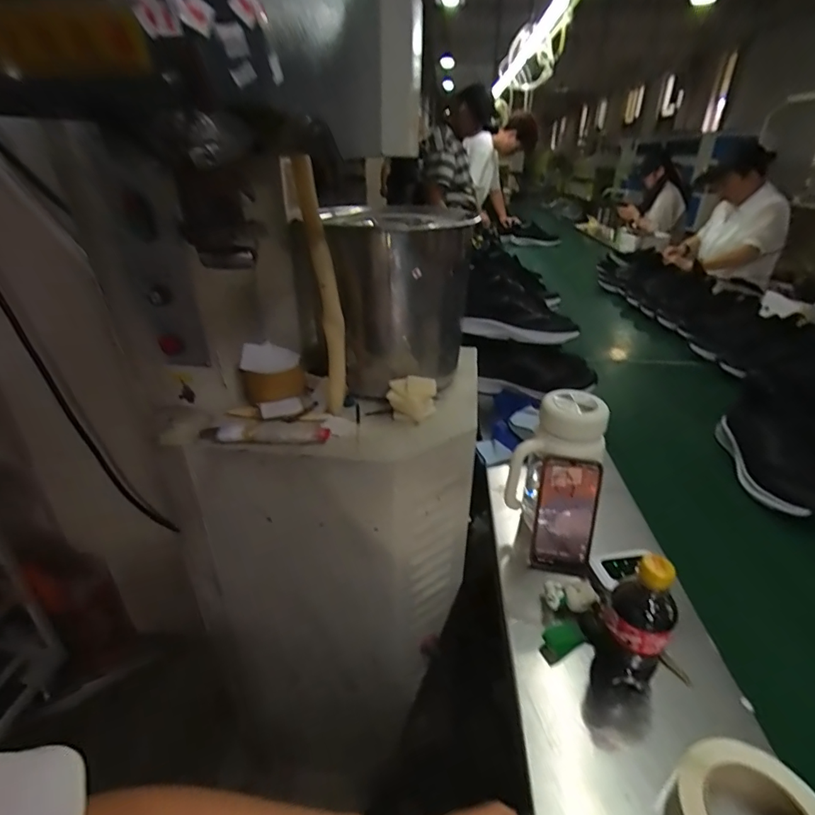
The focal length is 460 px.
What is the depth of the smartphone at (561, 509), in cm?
62.2
